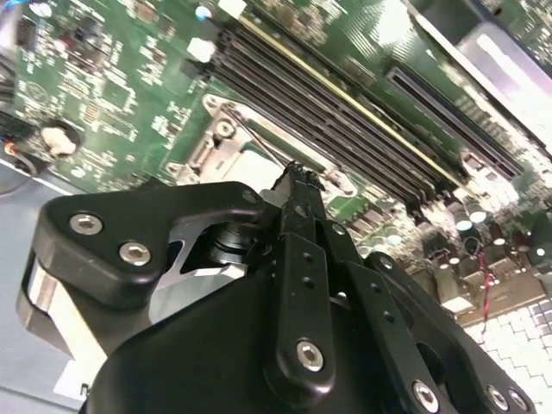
1. Can you measure the surface at (x=374, y=368) to the surface at (x=551, y=322) in centimetres? Tell me briefly.
approx 17.5cm
2. Can you measure the surface at (x=66, y=331) to the surface at (x=372, y=24) in centimetres? Tell me briefly.
approx 15.2cm
3. Can you measure the surface at (x=391, y=59) to the surface at (x=398, y=295) in centimetres? Tell me briefly.
approx 10.5cm
4. how much deeper in the frame is the surface at (x=551, y=322) than the surface at (x=66, y=331)
Answer in centimetres. Tell me briefly.
Roughly 11.5cm farther from the camera.
